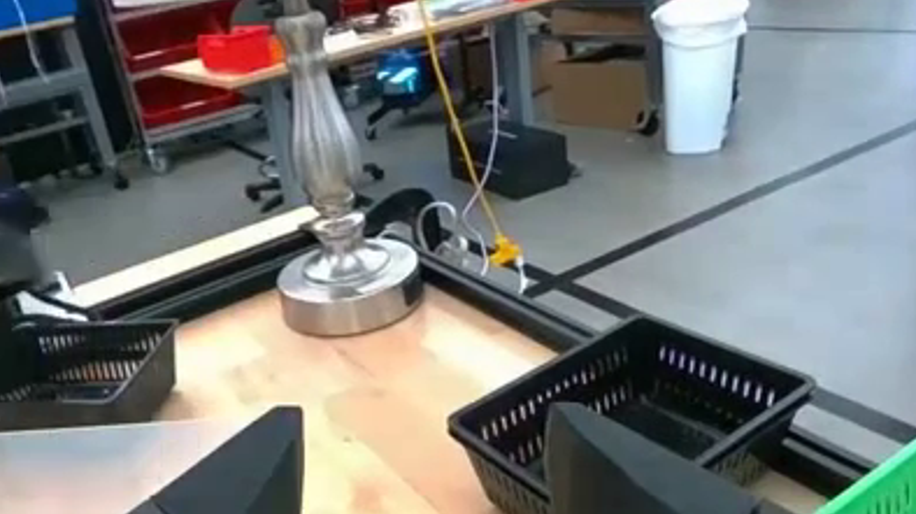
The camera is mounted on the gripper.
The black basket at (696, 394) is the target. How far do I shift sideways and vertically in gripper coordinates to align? You'd move 19.2 cm to the right and 14.7 cm down.
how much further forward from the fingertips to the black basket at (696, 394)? 29.6 cm forward.
